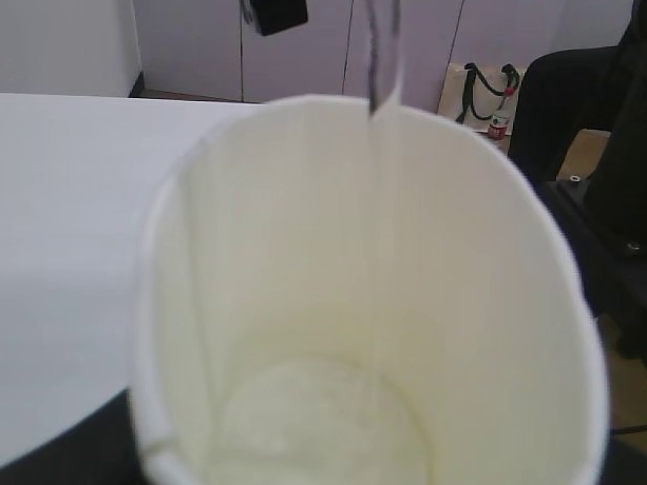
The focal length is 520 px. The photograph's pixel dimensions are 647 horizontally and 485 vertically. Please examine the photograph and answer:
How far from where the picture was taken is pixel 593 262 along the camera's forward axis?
285 mm

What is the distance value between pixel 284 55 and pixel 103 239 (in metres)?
1.565

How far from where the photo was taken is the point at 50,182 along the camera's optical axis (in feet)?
1.202

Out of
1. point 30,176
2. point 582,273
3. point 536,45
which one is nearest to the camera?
point 582,273

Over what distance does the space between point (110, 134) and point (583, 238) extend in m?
0.358

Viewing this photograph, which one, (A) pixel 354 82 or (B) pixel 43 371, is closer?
(B) pixel 43 371

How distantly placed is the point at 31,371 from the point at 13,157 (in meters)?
0.207

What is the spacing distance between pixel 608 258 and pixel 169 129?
1.122 feet

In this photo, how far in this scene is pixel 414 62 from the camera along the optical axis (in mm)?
1833

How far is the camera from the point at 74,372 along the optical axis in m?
0.251

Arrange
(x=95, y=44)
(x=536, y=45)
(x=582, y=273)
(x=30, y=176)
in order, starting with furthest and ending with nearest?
1. (x=536, y=45)
2. (x=95, y=44)
3. (x=30, y=176)
4. (x=582, y=273)

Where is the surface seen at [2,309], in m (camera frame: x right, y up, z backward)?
(-0.169, -0.035, -0.277)

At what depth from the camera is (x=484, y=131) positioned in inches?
76.22

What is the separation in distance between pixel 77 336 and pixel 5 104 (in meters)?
0.290

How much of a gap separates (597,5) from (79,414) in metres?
2.047

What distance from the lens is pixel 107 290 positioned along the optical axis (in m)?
0.293

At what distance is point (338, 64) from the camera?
70.34 inches

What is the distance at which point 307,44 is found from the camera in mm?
1737

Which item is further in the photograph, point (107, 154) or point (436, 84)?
point (436, 84)

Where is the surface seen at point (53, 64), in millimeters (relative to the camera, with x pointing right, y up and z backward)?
(-589, 388, -1124)

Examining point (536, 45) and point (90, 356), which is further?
point (536, 45)

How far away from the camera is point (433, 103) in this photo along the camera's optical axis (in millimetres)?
1937

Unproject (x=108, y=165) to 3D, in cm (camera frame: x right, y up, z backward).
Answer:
(-16.2, 5.9, -39.0)
